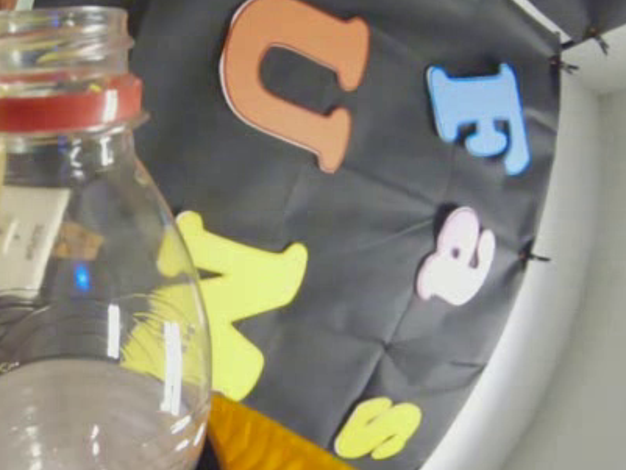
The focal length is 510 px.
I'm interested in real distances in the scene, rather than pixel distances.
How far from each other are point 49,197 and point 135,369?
39 mm

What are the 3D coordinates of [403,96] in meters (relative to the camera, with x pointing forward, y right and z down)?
(1.088, 0.219, -0.328)

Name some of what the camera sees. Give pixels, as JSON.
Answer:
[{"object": "clear plastic bottle", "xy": [58, 297]}]

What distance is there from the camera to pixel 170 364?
0.090 m

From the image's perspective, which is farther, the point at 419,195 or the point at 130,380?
the point at 419,195

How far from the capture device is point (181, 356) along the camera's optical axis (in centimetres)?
9.3

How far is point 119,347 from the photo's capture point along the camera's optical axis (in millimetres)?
83

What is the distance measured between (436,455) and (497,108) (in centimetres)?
115.2

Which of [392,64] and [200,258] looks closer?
[200,258]

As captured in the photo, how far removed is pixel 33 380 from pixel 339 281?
3.222ft

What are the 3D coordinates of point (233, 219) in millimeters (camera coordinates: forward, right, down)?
(889, -139, -31)

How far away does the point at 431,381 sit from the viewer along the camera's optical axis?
1.305 meters

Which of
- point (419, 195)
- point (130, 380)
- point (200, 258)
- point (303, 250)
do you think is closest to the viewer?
point (130, 380)

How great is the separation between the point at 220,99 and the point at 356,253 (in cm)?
44.9

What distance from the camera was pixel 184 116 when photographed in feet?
2.657

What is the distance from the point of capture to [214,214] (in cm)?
86.7

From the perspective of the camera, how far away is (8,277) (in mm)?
72

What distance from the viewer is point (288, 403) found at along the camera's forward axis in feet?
3.412
